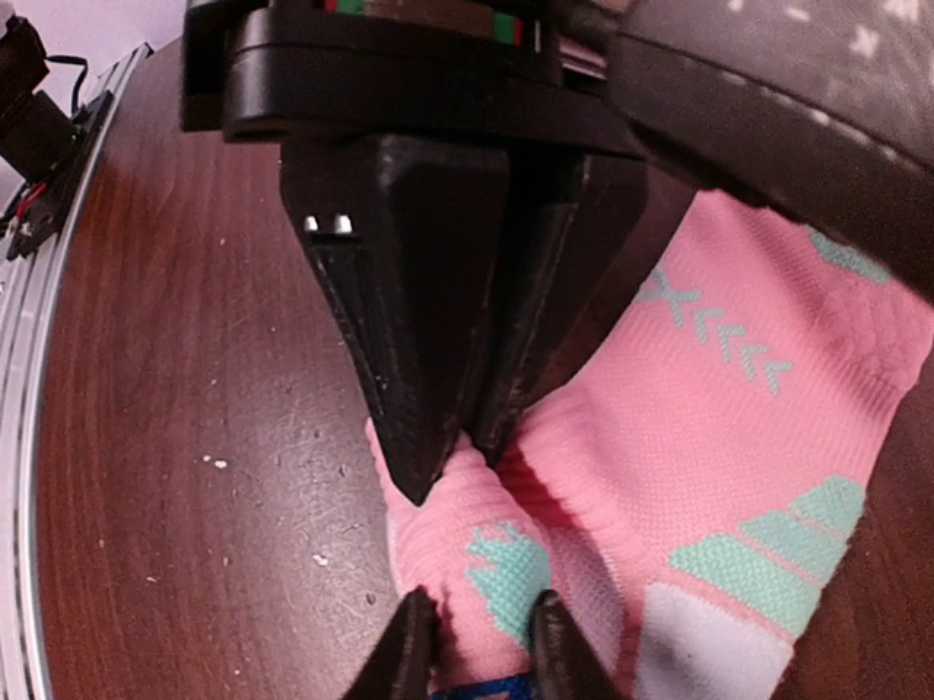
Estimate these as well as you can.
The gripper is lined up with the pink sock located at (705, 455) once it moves 0.05 m to the right and 0.02 m up.
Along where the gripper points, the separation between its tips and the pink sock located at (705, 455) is 0.03 m.
